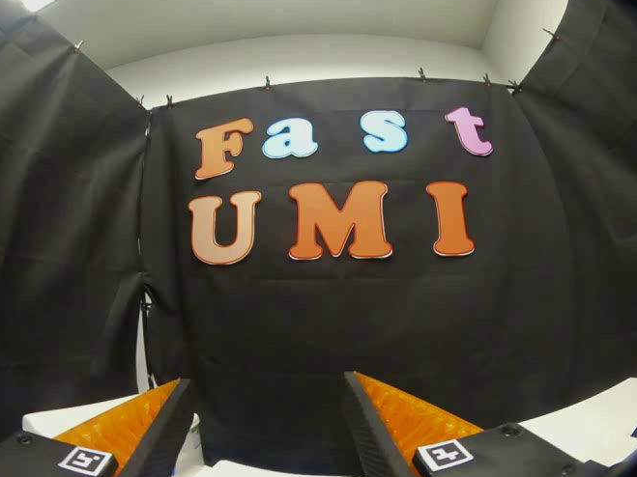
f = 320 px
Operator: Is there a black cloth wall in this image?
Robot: yes
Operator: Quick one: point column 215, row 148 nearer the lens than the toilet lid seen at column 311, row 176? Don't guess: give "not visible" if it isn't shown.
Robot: not visible
